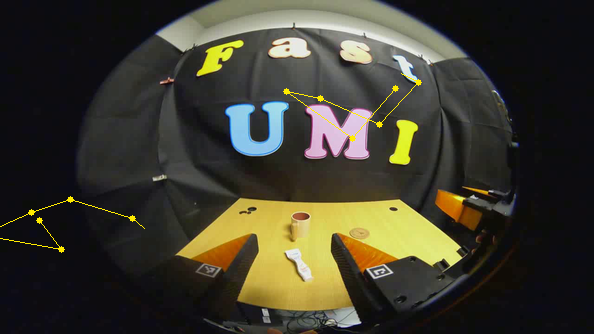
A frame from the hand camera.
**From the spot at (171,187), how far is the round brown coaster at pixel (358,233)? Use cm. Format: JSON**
{"result_cm": 102.7}

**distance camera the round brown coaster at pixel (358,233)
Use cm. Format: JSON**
{"result_cm": 56.3}

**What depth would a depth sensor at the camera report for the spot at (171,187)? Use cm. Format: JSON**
{"result_cm": 64.1}

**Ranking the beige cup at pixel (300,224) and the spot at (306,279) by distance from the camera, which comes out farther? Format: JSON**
{"result": "beige cup at pixel (300,224)"}

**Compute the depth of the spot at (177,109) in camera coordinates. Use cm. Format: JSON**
{"result_cm": 67.3}

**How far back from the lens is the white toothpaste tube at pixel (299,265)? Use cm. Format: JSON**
{"result_cm": 36.9}

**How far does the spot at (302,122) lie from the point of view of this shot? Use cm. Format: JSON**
{"result_cm": 71.2}

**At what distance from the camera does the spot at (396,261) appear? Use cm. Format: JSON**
{"result_cm": 6.7}

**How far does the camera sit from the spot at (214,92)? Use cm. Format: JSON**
{"result_cm": 65.5}

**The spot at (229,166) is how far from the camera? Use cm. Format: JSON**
{"result_cm": 80.7}

